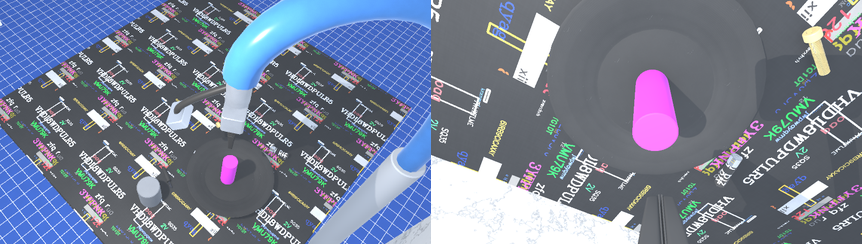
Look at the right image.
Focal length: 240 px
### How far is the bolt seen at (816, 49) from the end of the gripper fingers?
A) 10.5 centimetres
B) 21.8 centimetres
B

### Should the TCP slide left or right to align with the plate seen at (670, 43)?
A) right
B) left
A

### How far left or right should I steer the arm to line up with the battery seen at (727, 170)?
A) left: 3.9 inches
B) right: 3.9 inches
B

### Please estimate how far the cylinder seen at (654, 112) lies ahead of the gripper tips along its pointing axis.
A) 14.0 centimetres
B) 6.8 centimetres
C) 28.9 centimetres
B

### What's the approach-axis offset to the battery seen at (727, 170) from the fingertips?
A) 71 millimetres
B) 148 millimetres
B

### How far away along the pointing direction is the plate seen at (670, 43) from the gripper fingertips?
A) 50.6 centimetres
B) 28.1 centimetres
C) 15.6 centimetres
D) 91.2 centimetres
C

